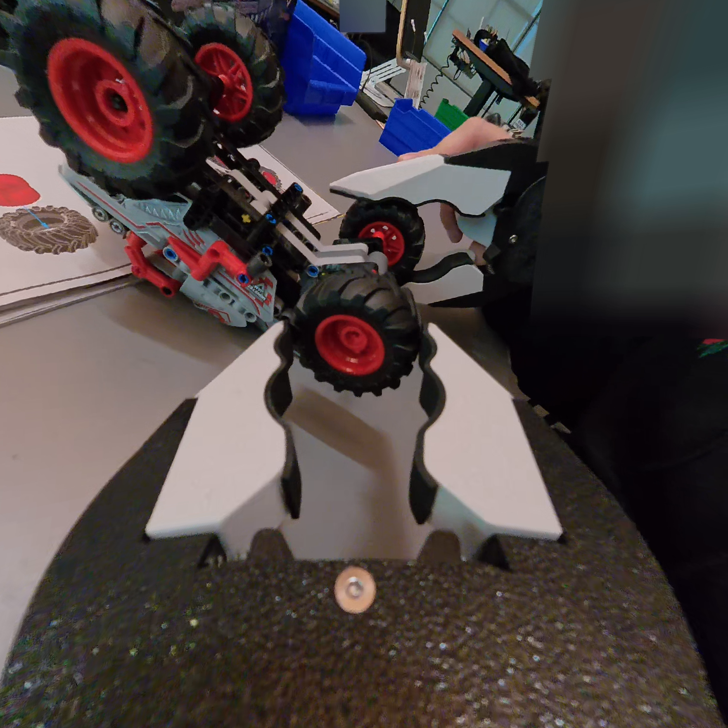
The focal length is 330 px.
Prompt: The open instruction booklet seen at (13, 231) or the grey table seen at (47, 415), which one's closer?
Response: the grey table

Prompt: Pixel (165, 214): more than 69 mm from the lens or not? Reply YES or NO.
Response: YES

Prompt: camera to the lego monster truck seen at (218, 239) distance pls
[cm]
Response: ~16 cm

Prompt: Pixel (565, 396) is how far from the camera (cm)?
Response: ~36 cm

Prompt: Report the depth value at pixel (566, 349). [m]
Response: ~0.33 m

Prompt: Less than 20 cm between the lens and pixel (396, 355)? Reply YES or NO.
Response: YES

